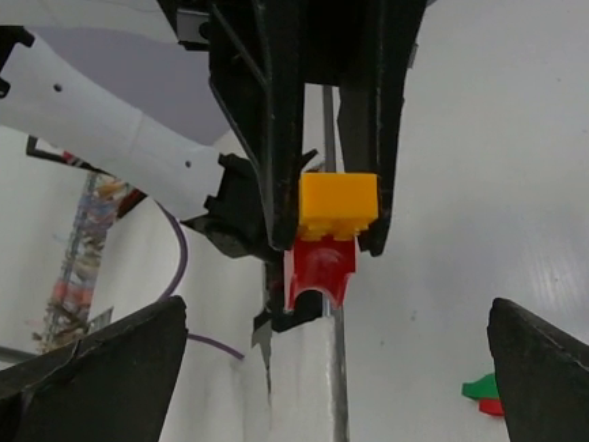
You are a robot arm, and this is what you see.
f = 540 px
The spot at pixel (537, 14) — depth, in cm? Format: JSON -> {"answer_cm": 51.3}
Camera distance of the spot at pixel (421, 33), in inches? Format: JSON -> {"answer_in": 25.2}
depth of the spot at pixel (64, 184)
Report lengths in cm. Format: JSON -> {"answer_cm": 273.0}
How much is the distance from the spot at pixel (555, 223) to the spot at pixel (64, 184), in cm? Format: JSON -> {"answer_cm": 267.6}
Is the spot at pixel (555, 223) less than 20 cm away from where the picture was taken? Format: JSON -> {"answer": false}
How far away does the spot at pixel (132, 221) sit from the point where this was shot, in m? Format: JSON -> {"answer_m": 1.070}
